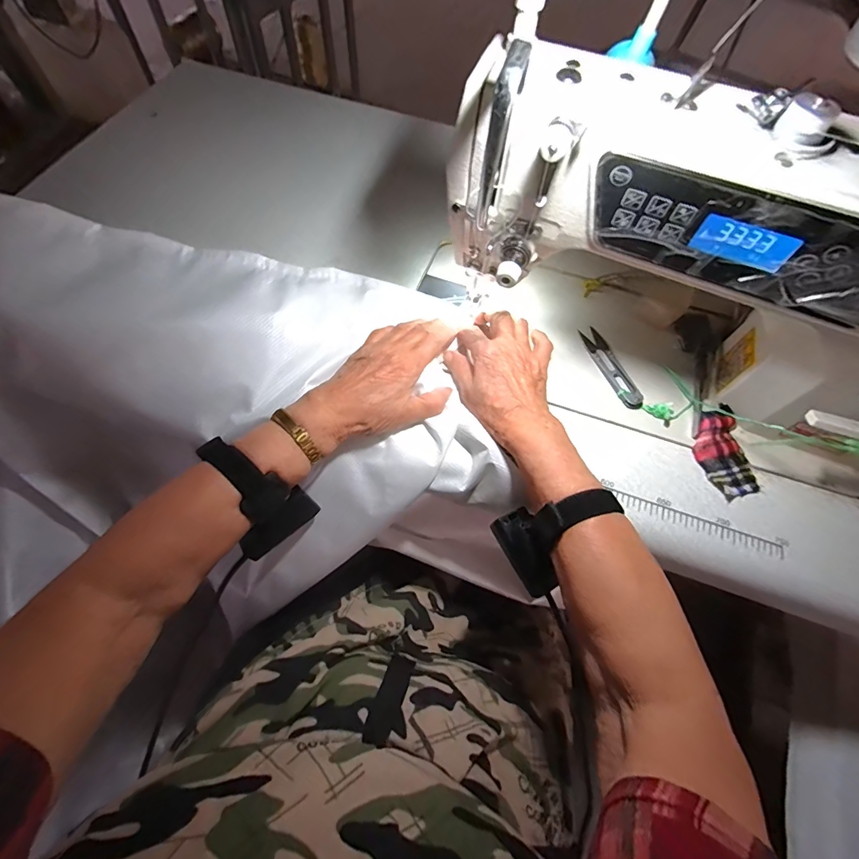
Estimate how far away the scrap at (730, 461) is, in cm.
39.4
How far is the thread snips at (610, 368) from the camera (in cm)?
43.4
